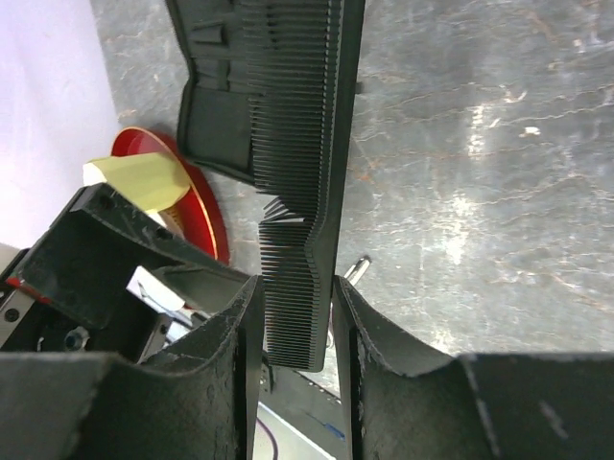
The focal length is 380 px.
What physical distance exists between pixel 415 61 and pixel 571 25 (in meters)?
0.09

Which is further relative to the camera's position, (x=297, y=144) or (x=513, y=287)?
(x=513, y=287)

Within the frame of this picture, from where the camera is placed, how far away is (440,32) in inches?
9.94

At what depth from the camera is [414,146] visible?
29.3cm

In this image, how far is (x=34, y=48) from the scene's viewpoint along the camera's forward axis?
573 mm

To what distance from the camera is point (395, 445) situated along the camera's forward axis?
60 millimetres

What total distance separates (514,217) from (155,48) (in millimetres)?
459

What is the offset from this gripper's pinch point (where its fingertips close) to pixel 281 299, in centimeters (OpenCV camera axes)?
(-0.7, 0.7, 0.0)

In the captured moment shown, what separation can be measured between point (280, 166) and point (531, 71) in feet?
0.67

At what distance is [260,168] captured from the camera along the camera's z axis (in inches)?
4.24

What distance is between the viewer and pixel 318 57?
8.7 cm

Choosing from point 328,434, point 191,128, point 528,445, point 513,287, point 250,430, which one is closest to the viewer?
point 528,445

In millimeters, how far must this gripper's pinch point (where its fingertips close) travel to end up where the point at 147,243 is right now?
96

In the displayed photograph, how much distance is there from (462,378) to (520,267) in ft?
0.90

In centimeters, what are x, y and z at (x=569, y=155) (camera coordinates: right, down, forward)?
(16.3, -4.7, 22.9)

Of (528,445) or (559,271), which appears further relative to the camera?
(559,271)

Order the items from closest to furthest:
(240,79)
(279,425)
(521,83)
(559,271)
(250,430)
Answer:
1. (250,430)
2. (521,83)
3. (559,271)
4. (240,79)
5. (279,425)

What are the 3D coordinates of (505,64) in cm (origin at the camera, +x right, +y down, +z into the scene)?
(12.6, -10.5, 23.5)

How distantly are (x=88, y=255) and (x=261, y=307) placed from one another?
11.8cm

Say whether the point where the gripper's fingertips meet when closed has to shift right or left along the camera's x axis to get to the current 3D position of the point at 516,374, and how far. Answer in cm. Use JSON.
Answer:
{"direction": "right", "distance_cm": 2.1}

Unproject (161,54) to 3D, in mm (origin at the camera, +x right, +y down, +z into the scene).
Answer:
(-181, -224, 471)

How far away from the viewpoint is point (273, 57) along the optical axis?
88mm

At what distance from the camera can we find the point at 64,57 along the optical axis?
60.4 cm

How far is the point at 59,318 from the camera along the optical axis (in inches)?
7.29

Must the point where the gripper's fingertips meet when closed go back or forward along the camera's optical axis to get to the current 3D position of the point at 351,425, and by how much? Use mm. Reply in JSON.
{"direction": "back", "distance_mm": 54}

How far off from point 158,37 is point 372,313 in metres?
0.49

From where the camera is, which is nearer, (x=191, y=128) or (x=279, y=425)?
(x=191, y=128)
